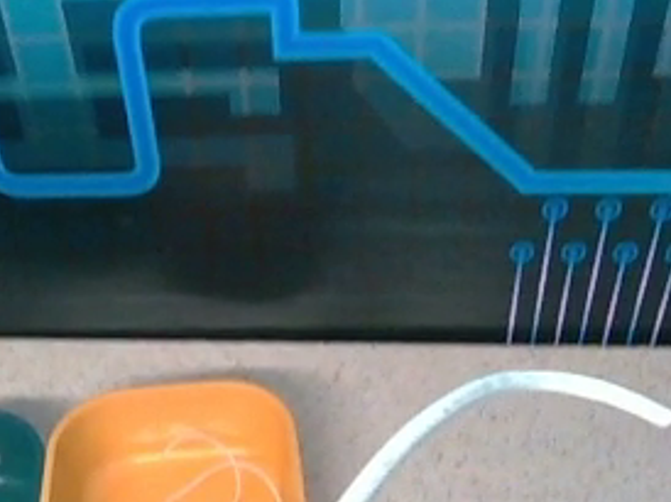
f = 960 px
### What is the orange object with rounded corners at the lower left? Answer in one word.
Container

### depth of point [574, 287]
approximately 73.9 cm

### If I'm looking through this camera, how far away is point [175, 165]?
approximately 67.7 cm

### Determine whether the orange tray seen at [172, 393] is located at a distance greater than 160 cm from the camera.
no

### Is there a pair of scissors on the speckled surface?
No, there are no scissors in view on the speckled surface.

### camera to point [348, 20] distance pls
approximately 60.8 cm

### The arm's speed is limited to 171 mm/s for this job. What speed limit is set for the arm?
171 mm/s

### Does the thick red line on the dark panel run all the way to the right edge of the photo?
Yes, but the line is blue.

